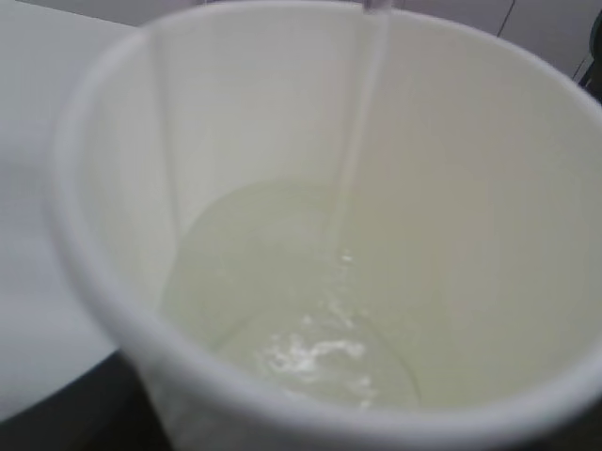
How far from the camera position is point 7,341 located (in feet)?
0.68

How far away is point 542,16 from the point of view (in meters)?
1.19

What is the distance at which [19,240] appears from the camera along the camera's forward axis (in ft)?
0.82

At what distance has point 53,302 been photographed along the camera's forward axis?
22.5 centimetres

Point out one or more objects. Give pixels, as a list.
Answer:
- water [310,319]
- cup [95,235]

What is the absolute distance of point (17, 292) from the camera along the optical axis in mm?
225

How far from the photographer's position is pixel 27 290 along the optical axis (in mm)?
227
